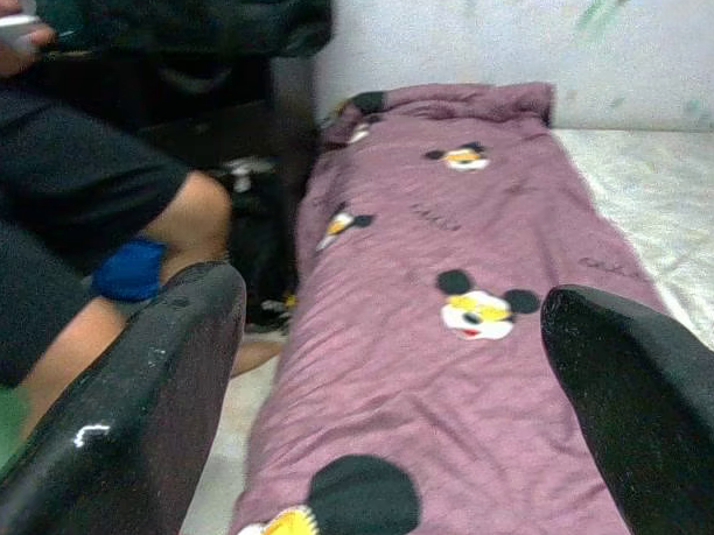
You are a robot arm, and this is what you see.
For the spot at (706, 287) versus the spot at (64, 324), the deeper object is the spot at (706, 287).
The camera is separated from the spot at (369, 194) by 87.3 cm.
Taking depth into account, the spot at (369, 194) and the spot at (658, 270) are 48.5 cm apart.
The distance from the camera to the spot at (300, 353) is 57.8 cm.
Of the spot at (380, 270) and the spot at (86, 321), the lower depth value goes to the spot at (86, 321).
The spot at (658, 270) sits 70.6 cm from the camera.
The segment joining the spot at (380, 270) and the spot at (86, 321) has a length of 37.2 cm.
